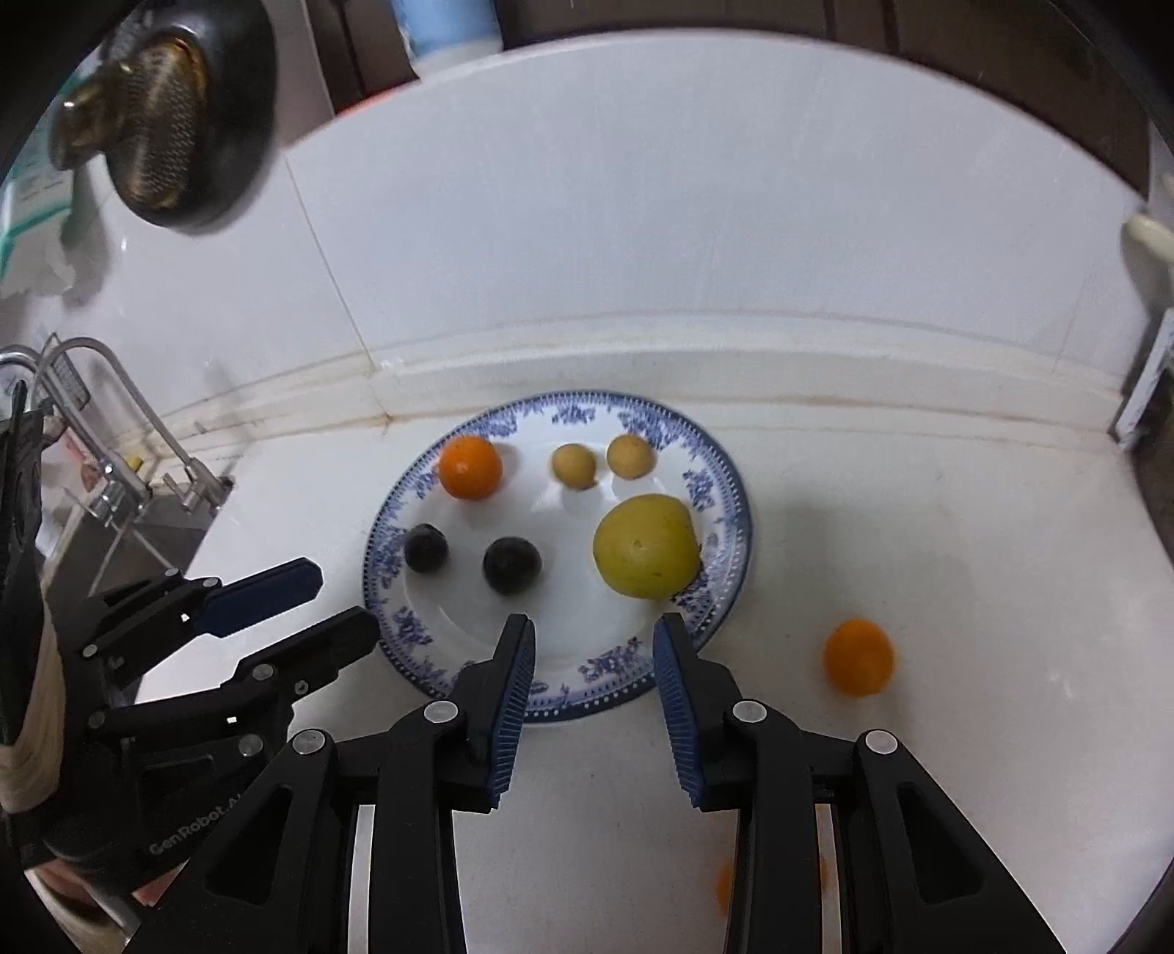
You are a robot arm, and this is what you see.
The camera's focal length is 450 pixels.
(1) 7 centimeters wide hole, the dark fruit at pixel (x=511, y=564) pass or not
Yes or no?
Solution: Yes.
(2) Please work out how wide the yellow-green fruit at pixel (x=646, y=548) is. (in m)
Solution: About 0.045 meters.
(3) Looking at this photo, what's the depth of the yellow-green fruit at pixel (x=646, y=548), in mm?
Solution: About 186 millimeters.
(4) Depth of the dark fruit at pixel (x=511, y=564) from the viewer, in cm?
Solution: About 21.4 centimeters.
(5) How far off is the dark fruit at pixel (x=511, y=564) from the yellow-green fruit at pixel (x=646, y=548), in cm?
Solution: About 6.8 centimeters.
